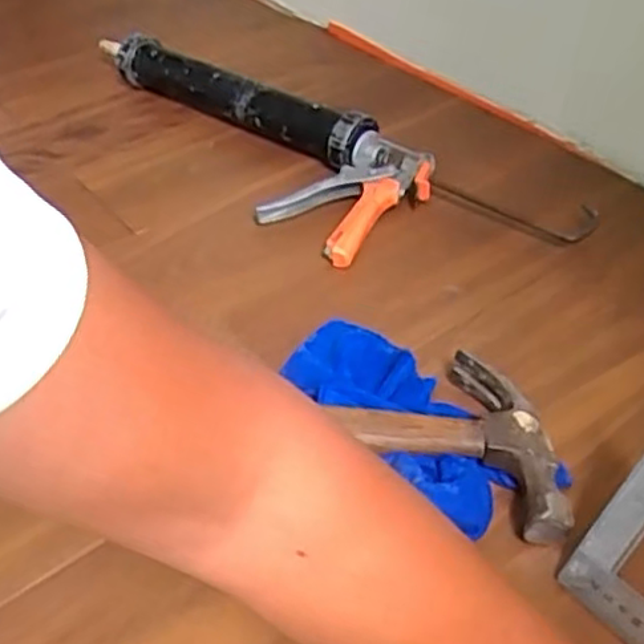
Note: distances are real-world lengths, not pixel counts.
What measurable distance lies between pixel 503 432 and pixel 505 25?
725 mm

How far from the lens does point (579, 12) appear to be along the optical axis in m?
0.997

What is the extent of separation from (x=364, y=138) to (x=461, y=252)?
0.566ft

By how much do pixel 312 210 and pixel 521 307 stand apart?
9.26 inches

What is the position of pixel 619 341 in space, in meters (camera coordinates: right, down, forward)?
(0.243, 0.016, 0.634)

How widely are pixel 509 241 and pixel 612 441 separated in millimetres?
256

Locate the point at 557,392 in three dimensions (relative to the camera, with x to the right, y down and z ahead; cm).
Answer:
(18.3, 5.5, 60.8)

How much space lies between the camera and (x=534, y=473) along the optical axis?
1.702 ft

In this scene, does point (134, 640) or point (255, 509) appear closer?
point (255, 509)

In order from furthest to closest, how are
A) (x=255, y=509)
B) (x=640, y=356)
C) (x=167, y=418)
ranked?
(x=640, y=356) > (x=255, y=509) > (x=167, y=418)

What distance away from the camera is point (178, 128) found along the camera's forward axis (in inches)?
38.31

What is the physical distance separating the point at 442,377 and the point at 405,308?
8.8 cm

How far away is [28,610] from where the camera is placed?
0.503 m

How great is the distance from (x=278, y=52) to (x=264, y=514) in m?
0.963

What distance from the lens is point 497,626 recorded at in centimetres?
34.7

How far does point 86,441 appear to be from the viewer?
24.8 centimetres

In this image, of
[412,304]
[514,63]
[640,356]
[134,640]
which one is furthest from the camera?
[514,63]

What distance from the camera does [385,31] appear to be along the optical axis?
1208 mm

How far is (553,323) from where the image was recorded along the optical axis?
658 mm

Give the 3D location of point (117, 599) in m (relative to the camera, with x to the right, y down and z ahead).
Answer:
(-0.126, 0.172, 0.500)

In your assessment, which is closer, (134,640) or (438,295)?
(134,640)

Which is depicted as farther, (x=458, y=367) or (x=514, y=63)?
(x=514, y=63)

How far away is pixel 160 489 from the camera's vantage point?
0.883ft
